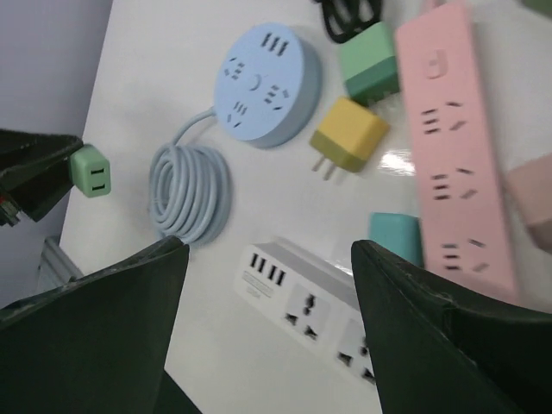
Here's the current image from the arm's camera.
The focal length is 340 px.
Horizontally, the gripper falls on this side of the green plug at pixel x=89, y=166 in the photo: right
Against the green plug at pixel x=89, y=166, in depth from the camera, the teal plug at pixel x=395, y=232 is closer.
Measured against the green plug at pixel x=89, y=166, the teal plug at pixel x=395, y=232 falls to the right in the image.
